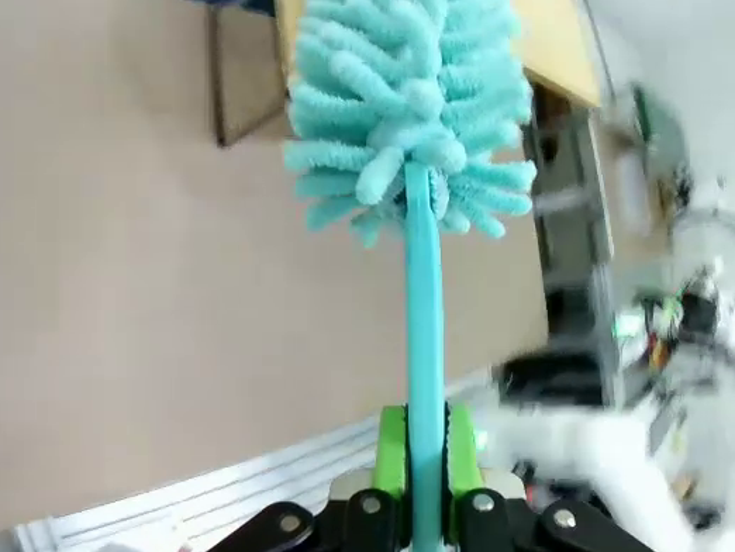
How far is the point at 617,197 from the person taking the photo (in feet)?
6.439

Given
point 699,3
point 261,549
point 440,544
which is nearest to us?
point 261,549

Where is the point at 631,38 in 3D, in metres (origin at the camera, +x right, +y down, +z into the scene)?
(1.798, -1.668, 2.940)

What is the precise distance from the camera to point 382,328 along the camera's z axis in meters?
0.782

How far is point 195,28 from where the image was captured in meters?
0.602

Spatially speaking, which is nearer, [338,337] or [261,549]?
[261,549]

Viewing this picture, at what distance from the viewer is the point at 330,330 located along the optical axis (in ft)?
2.325

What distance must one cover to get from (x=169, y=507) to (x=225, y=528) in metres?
0.103

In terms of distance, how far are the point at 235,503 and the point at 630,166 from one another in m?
2.129

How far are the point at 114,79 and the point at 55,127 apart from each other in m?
0.096

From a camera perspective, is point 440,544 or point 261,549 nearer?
point 261,549

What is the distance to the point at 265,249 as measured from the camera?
0.650 meters

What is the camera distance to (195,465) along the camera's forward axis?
542 millimetres

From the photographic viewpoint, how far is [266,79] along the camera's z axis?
67.8cm

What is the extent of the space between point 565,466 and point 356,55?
0.983 metres

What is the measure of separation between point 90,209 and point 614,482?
3.027 ft

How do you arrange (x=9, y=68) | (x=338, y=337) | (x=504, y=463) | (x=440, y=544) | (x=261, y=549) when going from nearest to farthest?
(x=261, y=549) → (x=440, y=544) → (x=9, y=68) → (x=338, y=337) → (x=504, y=463)

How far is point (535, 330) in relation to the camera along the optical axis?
112.2 cm

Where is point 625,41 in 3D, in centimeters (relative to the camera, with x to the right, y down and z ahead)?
(175.8, -164.6, 295.9)

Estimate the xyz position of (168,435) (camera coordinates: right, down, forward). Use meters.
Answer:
(-0.226, 0.177, 0.525)

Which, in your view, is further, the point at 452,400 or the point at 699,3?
the point at 699,3

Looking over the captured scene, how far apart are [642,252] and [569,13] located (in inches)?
70.47

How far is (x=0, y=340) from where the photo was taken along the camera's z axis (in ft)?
1.346
